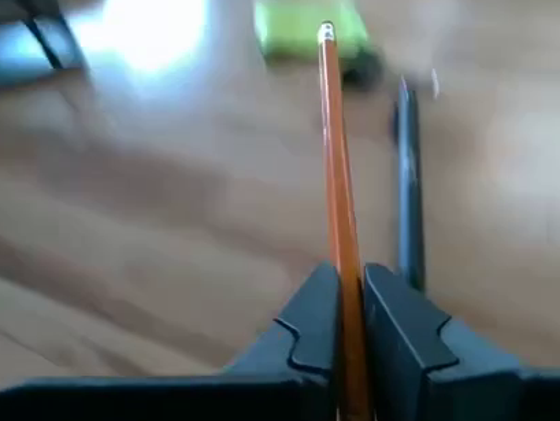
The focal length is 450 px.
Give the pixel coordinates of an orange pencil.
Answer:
[333,151]

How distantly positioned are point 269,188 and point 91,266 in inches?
3.31

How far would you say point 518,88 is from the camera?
0.26 m

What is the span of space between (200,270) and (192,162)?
0.07 metres

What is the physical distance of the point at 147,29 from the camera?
1.197 feet

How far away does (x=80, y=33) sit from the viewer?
0.37 m

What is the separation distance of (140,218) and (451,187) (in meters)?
0.14

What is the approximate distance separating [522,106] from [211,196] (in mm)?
182

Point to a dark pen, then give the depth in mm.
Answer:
[408, 177], 201 mm

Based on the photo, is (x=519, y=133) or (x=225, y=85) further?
(x=225, y=85)

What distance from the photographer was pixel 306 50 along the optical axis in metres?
0.31

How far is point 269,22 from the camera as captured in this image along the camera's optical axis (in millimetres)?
326

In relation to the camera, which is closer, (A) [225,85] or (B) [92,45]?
(A) [225,85]

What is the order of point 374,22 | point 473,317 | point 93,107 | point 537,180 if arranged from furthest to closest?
point 374,22 → point 93,107 → point 537,180 → point 473,317

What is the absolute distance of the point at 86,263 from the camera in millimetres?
190

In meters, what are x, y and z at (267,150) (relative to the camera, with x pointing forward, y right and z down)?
(0.236, -0.006, -0.032)

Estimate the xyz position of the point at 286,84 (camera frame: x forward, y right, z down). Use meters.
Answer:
(0.283, 0.005, -0.080)

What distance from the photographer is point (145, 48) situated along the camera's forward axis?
1.112 feet

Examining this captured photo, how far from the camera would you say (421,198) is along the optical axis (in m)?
0.19
